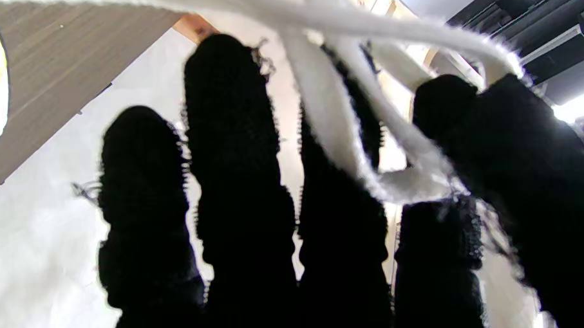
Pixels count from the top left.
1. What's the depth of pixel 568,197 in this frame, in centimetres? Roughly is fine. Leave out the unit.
5
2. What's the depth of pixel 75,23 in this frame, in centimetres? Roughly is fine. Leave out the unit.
30
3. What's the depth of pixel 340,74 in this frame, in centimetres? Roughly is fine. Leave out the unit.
8
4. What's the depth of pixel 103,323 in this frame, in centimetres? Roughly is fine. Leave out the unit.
39
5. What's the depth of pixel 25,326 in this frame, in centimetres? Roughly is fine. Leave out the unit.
35
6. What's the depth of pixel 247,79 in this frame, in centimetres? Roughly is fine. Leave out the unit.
8
